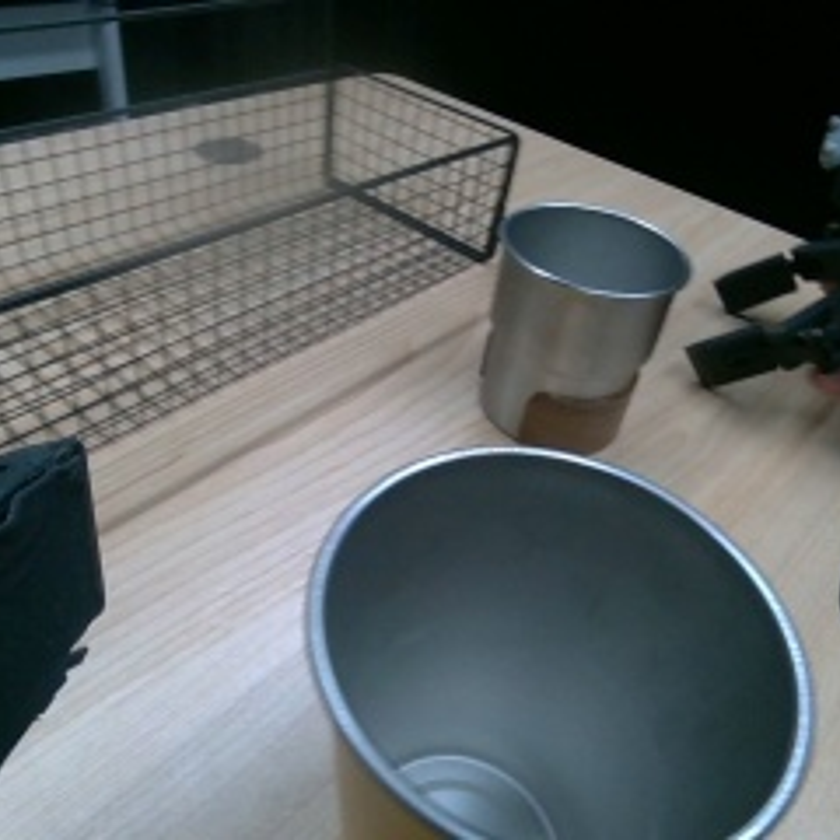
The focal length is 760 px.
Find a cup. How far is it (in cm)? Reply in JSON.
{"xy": [558, 656], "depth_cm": 18.9}
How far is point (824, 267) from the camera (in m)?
0.406
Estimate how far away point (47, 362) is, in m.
0.343
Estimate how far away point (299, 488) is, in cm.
30.2
